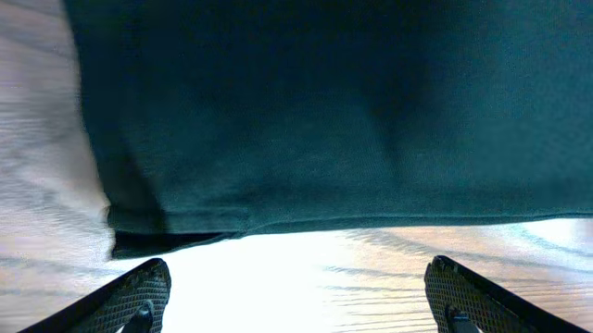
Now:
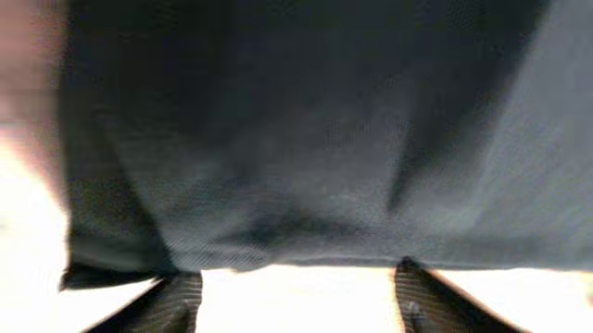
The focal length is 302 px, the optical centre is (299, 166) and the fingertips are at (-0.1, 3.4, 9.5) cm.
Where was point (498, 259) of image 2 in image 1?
[517, 207]
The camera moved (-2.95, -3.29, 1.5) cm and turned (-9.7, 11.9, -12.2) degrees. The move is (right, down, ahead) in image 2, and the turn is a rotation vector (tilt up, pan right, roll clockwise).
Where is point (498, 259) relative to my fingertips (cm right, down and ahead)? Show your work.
Match in image 1: (517, 207)
Lens distortion: small
Without the rotation = (517, 207) rotated by (9.7, -11.9, 12.2) degrees = (424, 187)
Parallax in x = 424 - 498 = -74 px
Pixels from centre = 424 - 299 = 125 px
Depth = (focal length · move right - pixels from centre · move ahead) / parallax = (302 · (-2.95) - 125 · 1.5) / (-74) = (-890.9 - 187.5) / (-74) = -1078.4 / (-74) = 14.6 cm
Right of the camera ≈ 9.8 cm
Down from the camera ≈ 4.5 cm
Offset = (right, down, depth) - fingertips = (9.8, 4.5, 14.6) - (-0.1, 3.4, 9.5) = (9.9, 1.1, 5.1) cm
Between the fingers? no
